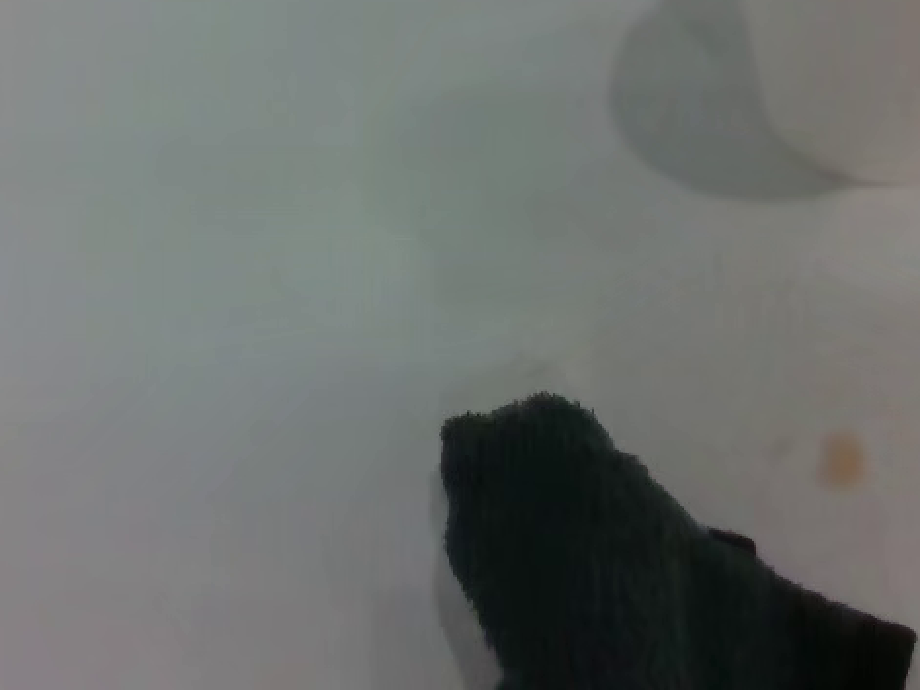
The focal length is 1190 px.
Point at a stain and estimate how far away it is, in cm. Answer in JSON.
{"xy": [844, 460], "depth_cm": 22.5}
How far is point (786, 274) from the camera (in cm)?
25.0
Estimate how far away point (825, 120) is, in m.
0.243
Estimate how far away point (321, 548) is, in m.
0.246
